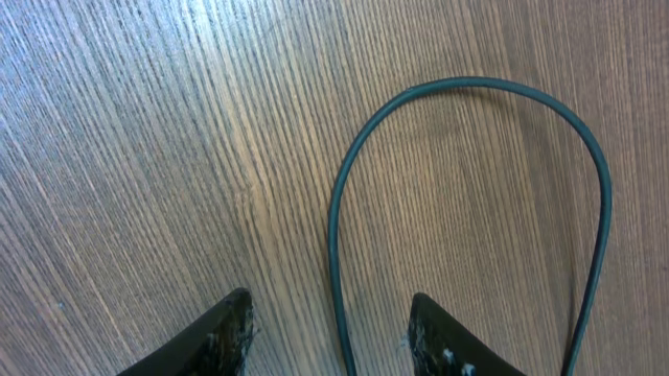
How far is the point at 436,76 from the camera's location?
146mm

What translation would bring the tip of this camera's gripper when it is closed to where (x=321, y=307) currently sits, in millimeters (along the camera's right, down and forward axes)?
(-5, 18, 54)

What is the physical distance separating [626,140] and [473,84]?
0.104 m

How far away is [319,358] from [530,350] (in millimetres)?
121

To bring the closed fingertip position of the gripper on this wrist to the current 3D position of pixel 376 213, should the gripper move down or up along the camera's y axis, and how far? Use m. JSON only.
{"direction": "up", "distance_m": 0.023}

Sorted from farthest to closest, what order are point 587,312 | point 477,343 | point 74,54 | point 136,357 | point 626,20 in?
point 587,312
point 626,20
point 136,357
point 74,54
point 477,343

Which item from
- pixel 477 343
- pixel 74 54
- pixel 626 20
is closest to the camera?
pixel 477 343

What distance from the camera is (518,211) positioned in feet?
0.554

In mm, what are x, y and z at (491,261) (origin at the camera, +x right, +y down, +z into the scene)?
(78, 36, 169)

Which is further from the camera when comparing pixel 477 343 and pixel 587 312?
pixel 587 312

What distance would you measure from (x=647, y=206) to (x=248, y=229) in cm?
22.2

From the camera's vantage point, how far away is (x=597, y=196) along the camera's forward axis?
0.181 m

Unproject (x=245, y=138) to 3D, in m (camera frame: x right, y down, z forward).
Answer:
(-0.034, -0.019, 0.129)

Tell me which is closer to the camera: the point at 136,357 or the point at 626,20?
the point at 136,357

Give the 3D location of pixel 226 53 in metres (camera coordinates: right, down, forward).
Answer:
(-0.040, -0.049, 0.123)

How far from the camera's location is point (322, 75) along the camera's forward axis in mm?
133

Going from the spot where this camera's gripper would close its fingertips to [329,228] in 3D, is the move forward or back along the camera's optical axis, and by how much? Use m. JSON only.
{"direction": "forward", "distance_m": 0.048}

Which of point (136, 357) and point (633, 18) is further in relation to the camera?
point (633, 18)

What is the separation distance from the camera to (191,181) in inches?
4.99

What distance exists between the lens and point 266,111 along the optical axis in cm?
13.0

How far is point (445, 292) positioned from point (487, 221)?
40 millimetres

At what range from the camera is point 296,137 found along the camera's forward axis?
134 millimetres

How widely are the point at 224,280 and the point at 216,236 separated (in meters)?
0.019

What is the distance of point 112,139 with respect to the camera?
0.386 ft

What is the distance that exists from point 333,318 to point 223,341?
8.6 centimetres

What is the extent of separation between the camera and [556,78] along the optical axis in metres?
0.162

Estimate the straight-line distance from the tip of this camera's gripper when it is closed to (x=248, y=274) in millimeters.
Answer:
55
